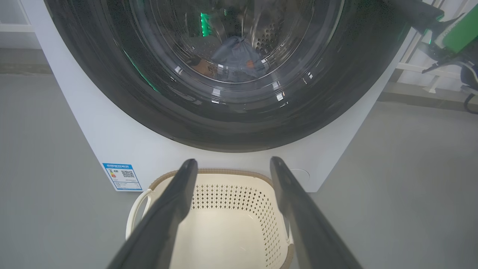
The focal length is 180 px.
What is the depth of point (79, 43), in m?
0.221
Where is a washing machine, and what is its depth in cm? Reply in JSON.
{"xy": [150, 55], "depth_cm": 27.3}
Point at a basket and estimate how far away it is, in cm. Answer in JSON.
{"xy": [231, 236], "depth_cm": 43.4}
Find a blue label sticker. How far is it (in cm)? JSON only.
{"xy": [120, 172], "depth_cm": 42.3}
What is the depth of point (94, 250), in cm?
37.3
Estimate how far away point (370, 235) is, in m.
0.450
